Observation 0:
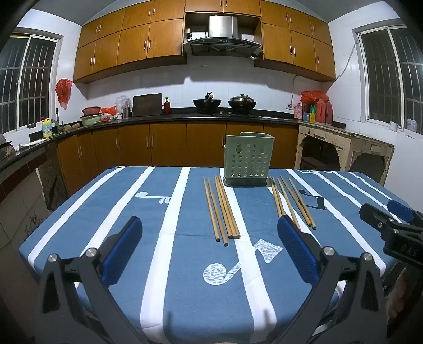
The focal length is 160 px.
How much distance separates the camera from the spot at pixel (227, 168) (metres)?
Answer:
0.44 m
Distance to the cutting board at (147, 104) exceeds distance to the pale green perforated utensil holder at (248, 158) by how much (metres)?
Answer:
1.46 m
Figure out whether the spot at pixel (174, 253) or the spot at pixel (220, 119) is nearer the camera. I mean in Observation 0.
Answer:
the spot at pixel (174, 253)
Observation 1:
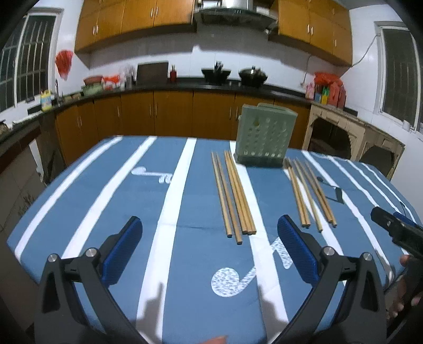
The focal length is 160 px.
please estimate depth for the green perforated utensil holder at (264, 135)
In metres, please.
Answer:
0.35 m
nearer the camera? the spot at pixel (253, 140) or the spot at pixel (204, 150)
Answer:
the spot at pixel (253, 140)
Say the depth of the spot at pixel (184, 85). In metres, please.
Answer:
1.38 m
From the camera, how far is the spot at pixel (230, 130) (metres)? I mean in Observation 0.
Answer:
1.54 m
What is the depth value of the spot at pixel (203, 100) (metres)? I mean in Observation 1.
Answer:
1.37 m
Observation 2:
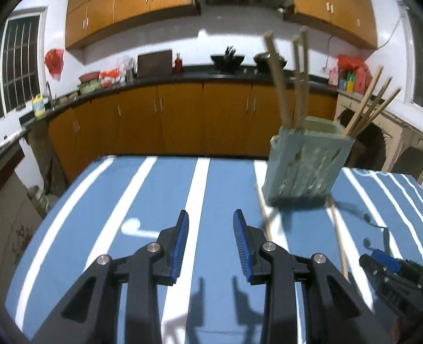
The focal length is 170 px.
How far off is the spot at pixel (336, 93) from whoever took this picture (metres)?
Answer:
1.07 m
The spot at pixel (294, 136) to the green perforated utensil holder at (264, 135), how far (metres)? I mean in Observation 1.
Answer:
1.42 m
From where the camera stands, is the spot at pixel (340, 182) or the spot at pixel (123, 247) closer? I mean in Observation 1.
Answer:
the spot at pixel (123, 247)
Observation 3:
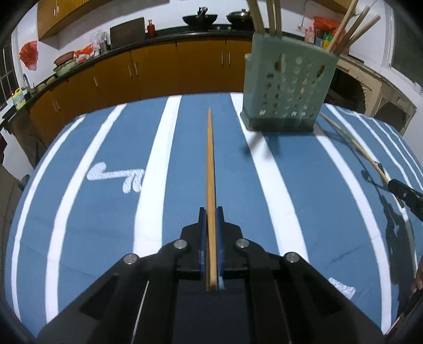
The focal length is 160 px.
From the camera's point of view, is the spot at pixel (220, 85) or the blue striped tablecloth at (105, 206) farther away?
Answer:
the spot at pixel (220, 85)
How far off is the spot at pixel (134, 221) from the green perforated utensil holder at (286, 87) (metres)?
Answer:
0.24 m
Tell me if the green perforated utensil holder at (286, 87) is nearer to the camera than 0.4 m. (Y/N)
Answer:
Y
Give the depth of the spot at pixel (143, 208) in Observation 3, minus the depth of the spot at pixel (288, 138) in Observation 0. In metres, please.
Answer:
-1.41 m
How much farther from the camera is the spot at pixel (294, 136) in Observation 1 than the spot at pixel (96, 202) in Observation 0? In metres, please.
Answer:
1.19 m
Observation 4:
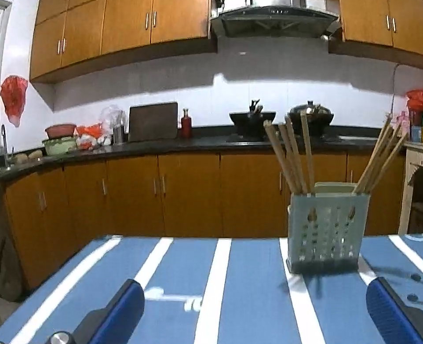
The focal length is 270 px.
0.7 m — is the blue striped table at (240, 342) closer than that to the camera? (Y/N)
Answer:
Y
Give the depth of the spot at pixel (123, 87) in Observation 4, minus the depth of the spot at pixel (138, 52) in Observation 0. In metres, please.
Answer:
0.83 m
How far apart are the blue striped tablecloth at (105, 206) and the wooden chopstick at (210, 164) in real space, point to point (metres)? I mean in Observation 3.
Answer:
0.13 m
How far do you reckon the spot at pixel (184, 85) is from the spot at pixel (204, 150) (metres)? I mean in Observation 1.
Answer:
1.24 m
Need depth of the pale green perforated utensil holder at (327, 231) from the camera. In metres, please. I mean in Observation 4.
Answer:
0.40 m
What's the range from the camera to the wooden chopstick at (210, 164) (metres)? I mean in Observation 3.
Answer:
0.16 m
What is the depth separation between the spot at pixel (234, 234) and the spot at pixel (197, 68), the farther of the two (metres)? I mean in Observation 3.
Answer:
1.03 m
